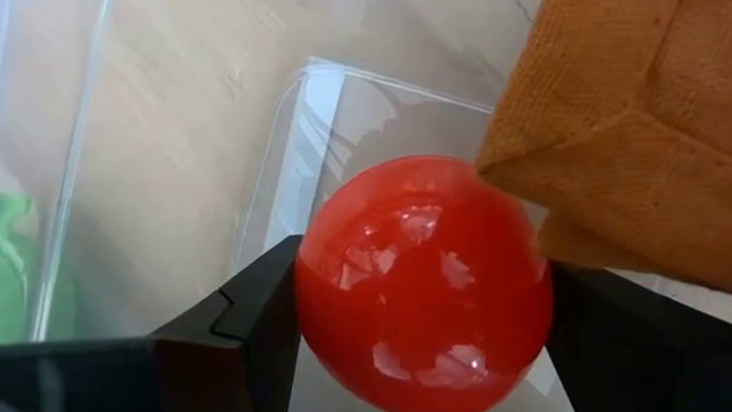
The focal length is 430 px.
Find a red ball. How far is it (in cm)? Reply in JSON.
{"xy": [419, 291], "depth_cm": 7.9}
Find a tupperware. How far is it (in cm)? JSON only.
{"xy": [314, 81], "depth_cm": 12.8}
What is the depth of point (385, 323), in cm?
7.9
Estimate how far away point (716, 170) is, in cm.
4.4
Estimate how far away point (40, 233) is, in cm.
14.8
